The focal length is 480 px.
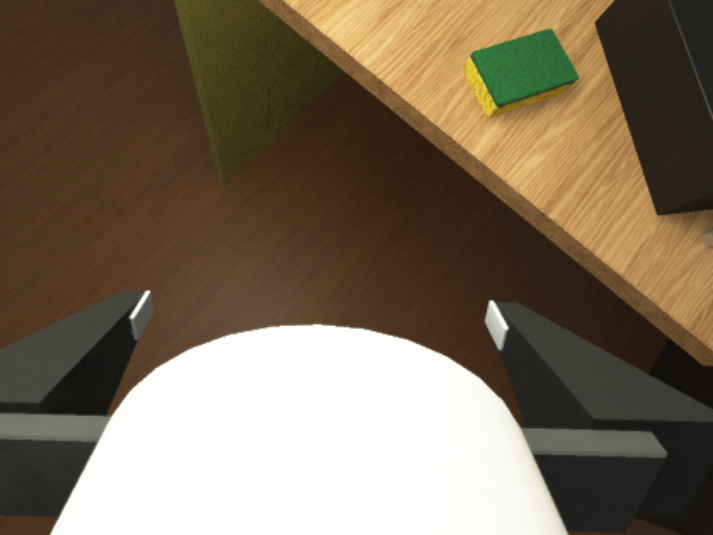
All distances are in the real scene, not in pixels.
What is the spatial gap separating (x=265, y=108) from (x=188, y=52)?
1.061 feet

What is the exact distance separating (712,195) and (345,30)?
1.135ft

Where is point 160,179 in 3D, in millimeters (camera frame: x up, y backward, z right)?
(203, -1071, -450)

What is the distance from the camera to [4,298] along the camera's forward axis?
0.954 m

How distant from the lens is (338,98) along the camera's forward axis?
47.16 inches

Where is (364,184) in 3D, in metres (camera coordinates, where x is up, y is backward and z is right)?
(0.199, -1.156, 0.016)

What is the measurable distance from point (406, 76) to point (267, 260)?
0.688 metres

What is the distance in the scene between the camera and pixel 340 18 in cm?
45.3

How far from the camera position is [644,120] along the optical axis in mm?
459

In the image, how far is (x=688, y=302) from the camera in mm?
446

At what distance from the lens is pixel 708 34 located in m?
0.418

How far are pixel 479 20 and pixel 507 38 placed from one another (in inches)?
1.29

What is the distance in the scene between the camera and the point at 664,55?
43.1 centimetres

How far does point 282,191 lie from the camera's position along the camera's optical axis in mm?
1116
